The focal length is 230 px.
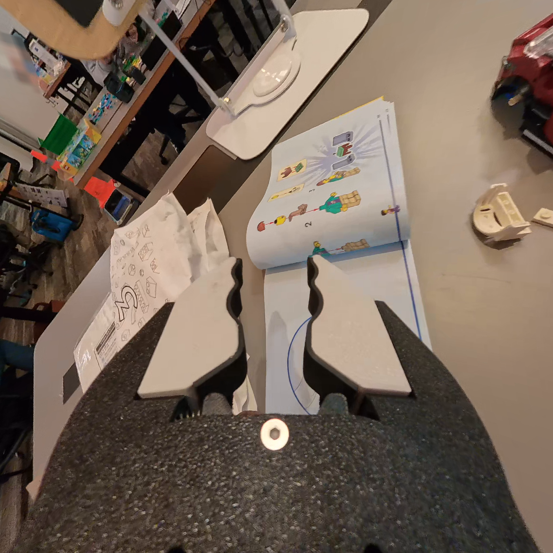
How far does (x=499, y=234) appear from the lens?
5.70 inches

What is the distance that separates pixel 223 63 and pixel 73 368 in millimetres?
1924

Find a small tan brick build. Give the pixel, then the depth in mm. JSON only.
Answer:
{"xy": [499, 215], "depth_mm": 153}

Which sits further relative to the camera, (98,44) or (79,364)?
(79,364)

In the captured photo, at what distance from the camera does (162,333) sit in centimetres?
7.9

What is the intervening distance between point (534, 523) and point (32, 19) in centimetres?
52.4

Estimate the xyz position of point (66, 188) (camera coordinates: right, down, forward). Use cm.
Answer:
(-349.2, -146.9, 386.1)

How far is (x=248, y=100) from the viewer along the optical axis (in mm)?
336

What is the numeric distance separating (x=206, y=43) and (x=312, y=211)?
5.110 ft

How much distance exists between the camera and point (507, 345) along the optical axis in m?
0.137

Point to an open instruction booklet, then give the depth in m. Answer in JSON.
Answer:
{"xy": [335, 209], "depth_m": 0.172}

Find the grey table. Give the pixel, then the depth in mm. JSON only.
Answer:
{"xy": [467, 299], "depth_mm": 153}

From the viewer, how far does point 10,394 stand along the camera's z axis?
4.362ft

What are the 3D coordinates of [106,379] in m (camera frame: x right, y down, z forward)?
(-0.047, 0.029, 0.065)

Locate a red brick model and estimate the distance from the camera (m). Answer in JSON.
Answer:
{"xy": [529, 68], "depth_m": 0.146}

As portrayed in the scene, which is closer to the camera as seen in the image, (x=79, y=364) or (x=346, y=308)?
(x=346, y=308)

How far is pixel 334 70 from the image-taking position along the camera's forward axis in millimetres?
280

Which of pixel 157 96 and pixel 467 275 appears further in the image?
pixel 157 96

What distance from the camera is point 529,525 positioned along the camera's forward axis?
0.114 meters

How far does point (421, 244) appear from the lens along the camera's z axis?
17.6 centimetres

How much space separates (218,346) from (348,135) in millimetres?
250
